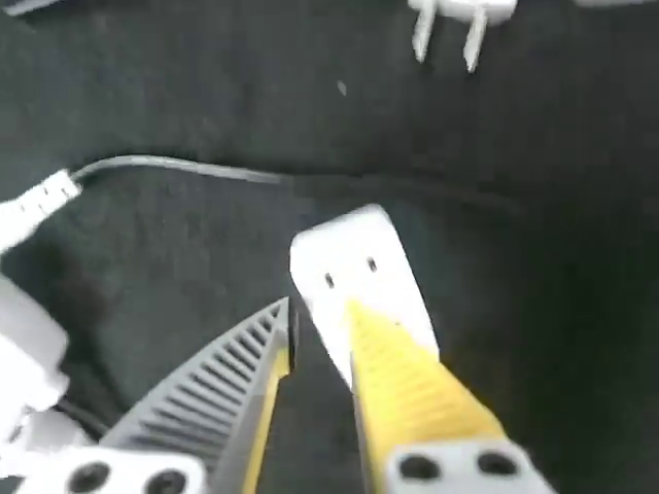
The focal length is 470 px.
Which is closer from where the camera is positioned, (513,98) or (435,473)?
(435,473)

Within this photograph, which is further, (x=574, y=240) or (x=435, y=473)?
(x=574, y=240)

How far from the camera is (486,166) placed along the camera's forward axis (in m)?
0.14

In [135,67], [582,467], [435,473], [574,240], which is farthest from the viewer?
[582,467]

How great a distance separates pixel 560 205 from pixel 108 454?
0.437ft

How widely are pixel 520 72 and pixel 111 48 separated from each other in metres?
0.11

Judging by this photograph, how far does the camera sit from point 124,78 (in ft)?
0.41

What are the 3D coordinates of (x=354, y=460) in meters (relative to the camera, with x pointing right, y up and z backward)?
(0.014, -0.081, -0.173)

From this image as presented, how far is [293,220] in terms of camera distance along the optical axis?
0.14 meters

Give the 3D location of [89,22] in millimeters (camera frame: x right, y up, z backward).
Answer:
(-59, 57, -122)

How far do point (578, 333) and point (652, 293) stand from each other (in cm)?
2.6

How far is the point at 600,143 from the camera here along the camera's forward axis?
136mm

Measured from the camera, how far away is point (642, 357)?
160 mm

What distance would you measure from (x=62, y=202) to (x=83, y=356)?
5.5 centimetres

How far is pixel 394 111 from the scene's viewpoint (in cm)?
13.1

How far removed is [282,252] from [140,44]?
69mm

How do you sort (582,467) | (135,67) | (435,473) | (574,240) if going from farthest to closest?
(582,467)
(574,240)
(135,67)
(435,473)

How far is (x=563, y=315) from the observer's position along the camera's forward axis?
154mm

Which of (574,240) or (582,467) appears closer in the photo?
(574,240)

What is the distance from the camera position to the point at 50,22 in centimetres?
12.1

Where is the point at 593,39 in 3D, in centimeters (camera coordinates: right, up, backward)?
(7.4, 5.4, -12.6)

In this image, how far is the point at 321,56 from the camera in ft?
0.41

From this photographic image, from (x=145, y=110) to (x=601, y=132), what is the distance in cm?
12.9
